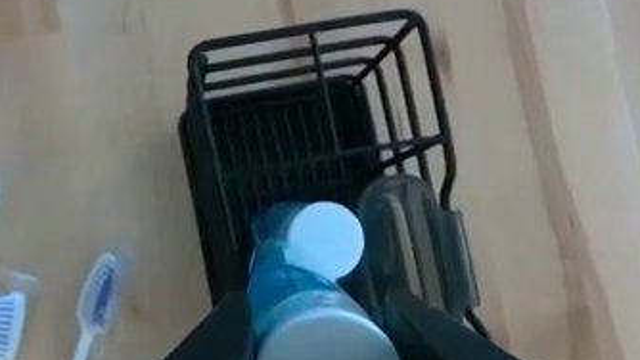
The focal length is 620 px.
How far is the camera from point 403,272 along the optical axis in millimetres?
194

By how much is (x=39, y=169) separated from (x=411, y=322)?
21.6cm

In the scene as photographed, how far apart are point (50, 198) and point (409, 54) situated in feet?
0.572

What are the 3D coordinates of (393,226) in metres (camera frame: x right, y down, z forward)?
(0.022, 0.015, 0.195)

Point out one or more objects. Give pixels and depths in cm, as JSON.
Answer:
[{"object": "blue tube", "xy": [319, 349], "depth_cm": 8.5}]

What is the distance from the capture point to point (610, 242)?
0.314 metres

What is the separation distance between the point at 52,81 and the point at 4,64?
0.021 meters

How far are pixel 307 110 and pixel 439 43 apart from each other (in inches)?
2.97

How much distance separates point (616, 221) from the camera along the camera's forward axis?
1.036 feet

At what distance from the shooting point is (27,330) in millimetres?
250

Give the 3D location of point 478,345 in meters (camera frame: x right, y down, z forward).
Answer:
(0.021, 0.022, 0.084)

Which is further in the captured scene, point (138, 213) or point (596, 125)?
point (596, 125)

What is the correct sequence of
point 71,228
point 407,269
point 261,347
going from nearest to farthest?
point 261,347 → point 407,269 → point 71,228

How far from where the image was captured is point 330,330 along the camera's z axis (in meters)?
0.085

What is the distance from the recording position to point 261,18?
289mm

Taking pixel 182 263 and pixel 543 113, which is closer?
pixel 182 263

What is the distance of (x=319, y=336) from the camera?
0.085 metres

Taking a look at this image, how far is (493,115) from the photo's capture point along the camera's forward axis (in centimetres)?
30.8
